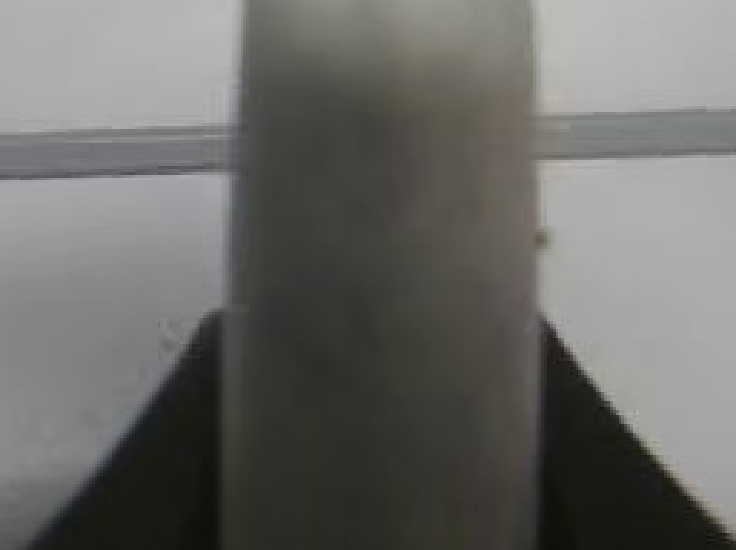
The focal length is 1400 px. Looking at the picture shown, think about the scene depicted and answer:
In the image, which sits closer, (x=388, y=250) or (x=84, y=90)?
(x=388, y=250)

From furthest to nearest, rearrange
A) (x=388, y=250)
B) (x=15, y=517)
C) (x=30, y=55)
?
(x=15, y=517)
(x=30, y=55)
(x=388, y=250)

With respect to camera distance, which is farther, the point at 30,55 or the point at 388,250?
the point at 30,55

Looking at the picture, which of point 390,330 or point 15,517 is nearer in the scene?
point 390,330

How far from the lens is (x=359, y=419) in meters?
0.077

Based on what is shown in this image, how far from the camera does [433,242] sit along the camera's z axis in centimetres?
7.4

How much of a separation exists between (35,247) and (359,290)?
0.210 meters

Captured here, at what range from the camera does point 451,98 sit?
0.072 m

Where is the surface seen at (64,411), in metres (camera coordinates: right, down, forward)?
(-0.059, 0.026, 0.281)

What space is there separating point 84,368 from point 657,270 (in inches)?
4.53

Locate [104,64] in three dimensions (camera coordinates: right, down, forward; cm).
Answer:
(-5.0, -4.0, 26.3)

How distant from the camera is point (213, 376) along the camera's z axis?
104 mm

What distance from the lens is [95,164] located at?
26.7 cm

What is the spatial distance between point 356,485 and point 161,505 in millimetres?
17

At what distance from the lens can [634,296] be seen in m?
0.284

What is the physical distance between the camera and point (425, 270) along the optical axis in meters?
0.074

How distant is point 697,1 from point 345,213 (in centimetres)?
21.2

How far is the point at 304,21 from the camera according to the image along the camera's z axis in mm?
73

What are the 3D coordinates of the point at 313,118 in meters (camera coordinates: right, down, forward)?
(-0.003, -0.008, 0.073)

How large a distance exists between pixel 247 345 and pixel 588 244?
8.18 inches

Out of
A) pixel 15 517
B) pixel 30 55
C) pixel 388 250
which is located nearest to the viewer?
pixel 388 250

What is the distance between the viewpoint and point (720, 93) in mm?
272

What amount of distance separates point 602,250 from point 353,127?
21.4 centimetres
